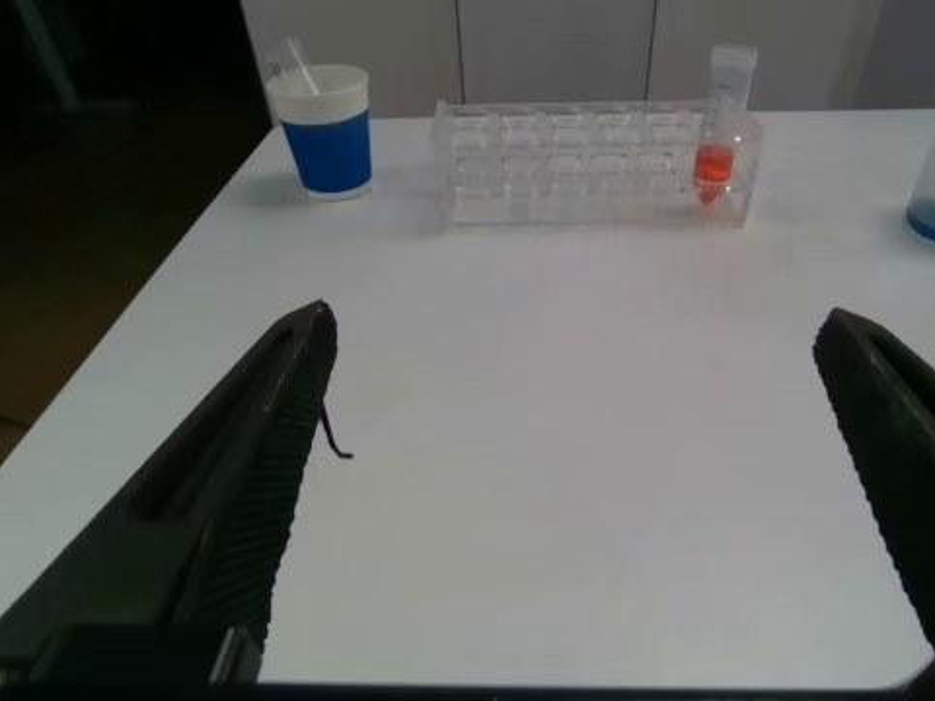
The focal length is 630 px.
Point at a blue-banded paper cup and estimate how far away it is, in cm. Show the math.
Pixel: (322, 115)
Edge pixels: (316, 67), (322, 199)
Apparent size = sqrt((322 - 316)^2 + (199 - 67)^2) = 132 px
Real size ≈ 11.0 cm
Depth = focal length * real size / apparent size = 630 * 11.0 / 132 = 52.5 cm
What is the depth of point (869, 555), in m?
0.272
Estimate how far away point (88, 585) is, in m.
0.066
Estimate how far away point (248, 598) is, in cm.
8.0
